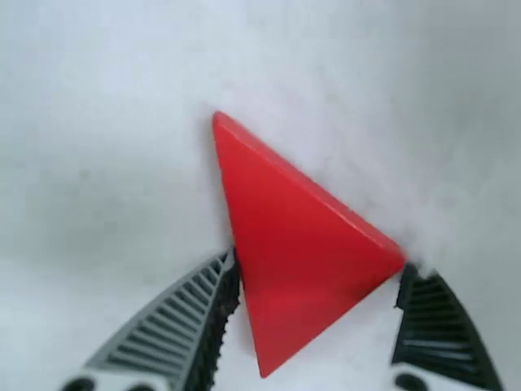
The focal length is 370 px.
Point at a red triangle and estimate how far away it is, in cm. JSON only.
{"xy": [312, 258], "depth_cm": 11.2}
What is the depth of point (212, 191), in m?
0.11
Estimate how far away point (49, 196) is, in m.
0.11
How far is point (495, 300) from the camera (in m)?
0.13
